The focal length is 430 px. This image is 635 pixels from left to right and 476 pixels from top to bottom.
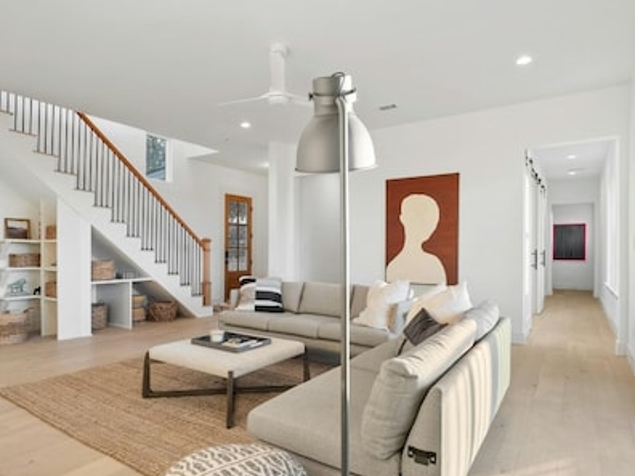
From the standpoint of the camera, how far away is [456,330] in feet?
6.99

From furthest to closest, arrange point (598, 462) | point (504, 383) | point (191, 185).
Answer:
point (191, 185) → point (504, 383) → point (598, 462)

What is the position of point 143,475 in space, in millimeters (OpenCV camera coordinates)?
(-891, 1212, 2121)

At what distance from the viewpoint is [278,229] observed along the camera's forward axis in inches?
254

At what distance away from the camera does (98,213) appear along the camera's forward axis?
5.59 meters

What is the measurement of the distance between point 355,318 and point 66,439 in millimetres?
2709

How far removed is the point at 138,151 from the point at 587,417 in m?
7.51

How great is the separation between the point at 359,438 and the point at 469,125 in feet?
15.4

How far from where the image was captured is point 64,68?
4.01m

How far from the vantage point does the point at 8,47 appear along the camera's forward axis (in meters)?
3.60

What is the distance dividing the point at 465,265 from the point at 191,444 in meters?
4.10

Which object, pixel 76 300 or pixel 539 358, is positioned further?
pixel 76 300

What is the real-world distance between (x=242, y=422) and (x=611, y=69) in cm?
453

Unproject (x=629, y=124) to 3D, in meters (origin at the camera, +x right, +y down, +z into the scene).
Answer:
(3.15, -1.15, 4.61)

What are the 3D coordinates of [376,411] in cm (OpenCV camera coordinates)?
(22, 66, 163)

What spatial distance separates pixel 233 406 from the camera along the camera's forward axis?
8.91 feet

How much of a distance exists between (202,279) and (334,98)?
6.26 metres

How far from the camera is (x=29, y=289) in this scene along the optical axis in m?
5.67

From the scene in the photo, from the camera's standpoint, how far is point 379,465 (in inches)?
64.6

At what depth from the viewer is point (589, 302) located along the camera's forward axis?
891 cm

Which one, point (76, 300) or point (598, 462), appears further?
point (76, 300)

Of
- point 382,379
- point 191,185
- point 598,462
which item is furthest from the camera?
point 191,185

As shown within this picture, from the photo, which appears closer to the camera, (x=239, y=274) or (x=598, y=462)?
(x=598, y=462)
